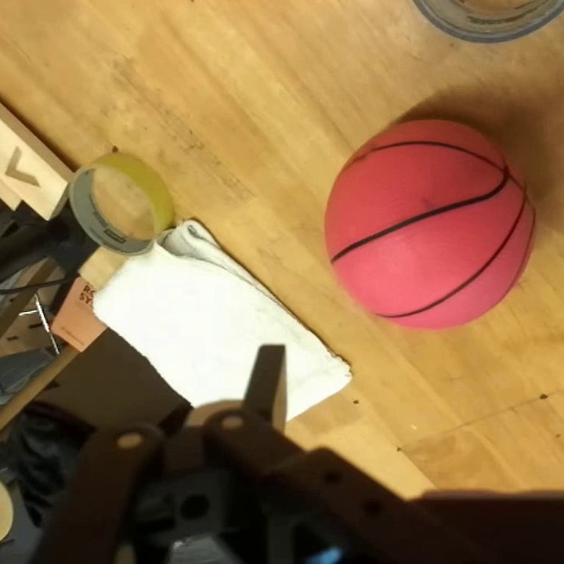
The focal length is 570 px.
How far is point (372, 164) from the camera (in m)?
0.291
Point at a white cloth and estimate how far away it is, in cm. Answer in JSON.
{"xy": [182, 302], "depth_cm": 51.5}
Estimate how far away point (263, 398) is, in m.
0.127
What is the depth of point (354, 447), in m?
0.563
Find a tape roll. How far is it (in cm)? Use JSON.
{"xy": [120, 163], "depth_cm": 44.4}
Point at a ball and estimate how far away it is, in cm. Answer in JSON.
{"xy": [429, 218], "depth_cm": 27.4}
